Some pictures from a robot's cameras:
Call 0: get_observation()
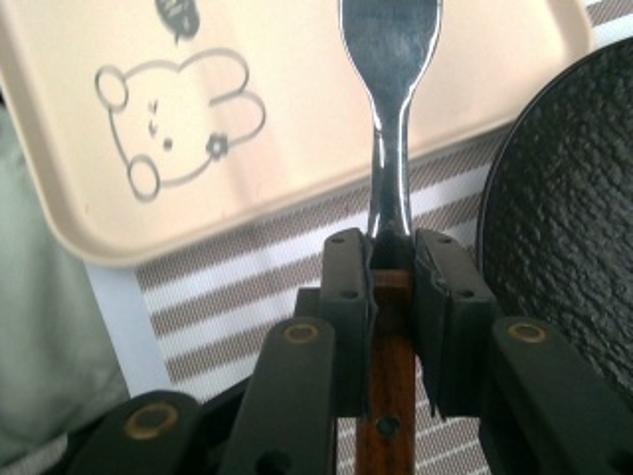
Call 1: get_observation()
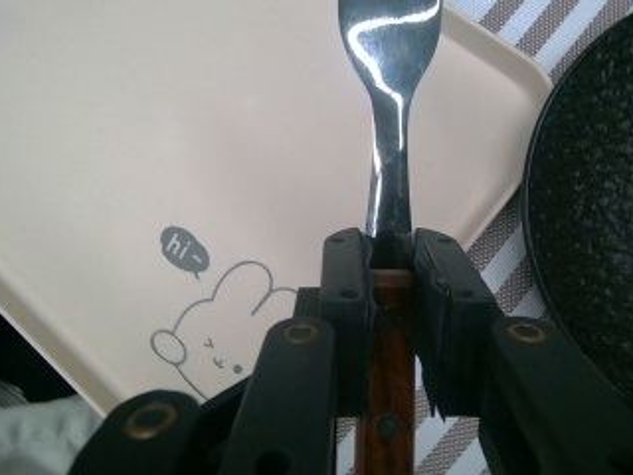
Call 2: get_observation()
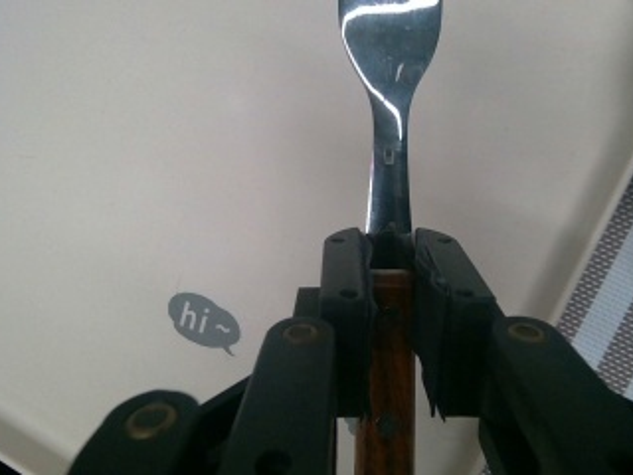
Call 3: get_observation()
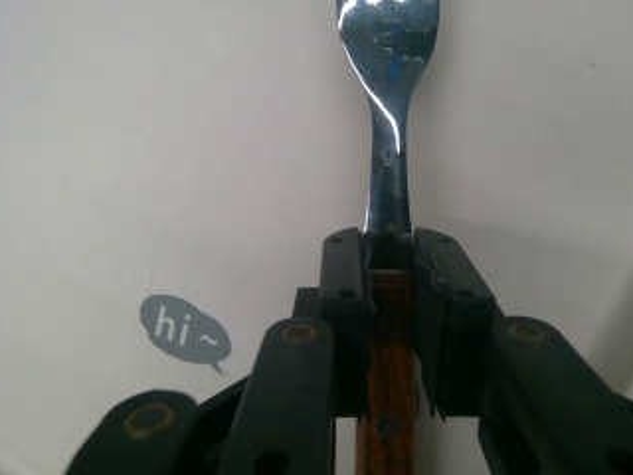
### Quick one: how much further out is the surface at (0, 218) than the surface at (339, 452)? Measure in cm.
4.3 centimetres.

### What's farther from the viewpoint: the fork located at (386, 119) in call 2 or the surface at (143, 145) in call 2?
The surface at (143, 145) in call 2.

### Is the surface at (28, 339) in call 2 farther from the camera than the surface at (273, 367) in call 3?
Yep.

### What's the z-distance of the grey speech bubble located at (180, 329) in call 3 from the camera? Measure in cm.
13.9 centimetres.

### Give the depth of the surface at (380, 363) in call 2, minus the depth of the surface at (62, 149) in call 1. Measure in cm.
-17.1 centimetres.

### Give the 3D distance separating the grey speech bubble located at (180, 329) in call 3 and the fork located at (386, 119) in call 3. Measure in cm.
9.2 centimetres.

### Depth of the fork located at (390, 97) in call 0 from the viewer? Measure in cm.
9.5 centimetres.

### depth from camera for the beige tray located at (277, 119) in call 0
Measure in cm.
21.0 centimetres.

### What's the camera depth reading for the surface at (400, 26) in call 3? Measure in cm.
8.9 centimetres.

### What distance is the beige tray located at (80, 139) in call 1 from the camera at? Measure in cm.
25.6 centimetres.

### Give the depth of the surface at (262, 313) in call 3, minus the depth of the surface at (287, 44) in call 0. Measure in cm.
-8.2 centimetres.

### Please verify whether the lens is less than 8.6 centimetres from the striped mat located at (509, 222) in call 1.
Nope.

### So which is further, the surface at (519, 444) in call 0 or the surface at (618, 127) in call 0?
The surface at (618, 127) in call 0.

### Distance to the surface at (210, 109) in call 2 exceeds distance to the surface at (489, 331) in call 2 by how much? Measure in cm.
10.6 centimetres.

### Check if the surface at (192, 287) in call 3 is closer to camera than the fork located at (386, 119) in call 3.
Nope.

